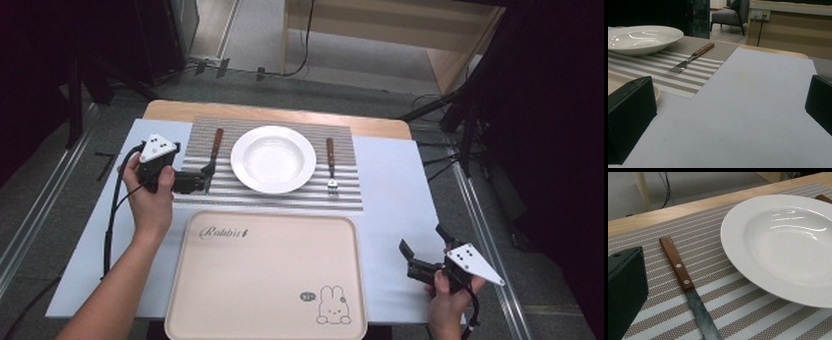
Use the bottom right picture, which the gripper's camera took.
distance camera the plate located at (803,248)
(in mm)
about 301 millimetres
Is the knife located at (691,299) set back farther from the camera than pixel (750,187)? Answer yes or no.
no
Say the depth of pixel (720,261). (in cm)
about 28.3 centimetres
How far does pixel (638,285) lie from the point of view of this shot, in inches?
about 3.4 inches
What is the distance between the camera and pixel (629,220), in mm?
about 380 millimetres
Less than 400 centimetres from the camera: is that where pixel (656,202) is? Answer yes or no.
yes
